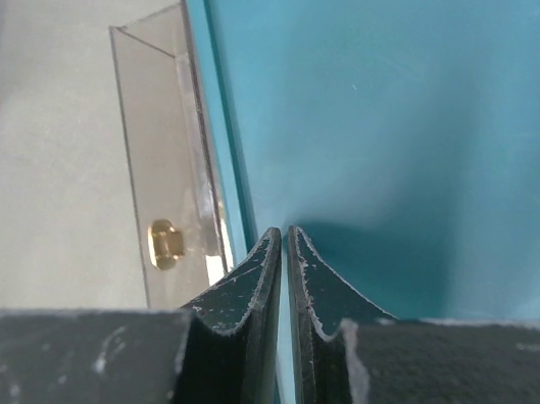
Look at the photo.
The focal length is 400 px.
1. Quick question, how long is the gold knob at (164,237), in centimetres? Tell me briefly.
3.8 cm.
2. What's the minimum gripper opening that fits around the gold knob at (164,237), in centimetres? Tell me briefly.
2.5 cm or so.
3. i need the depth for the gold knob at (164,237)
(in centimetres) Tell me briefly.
Maybe 30.0 cm.
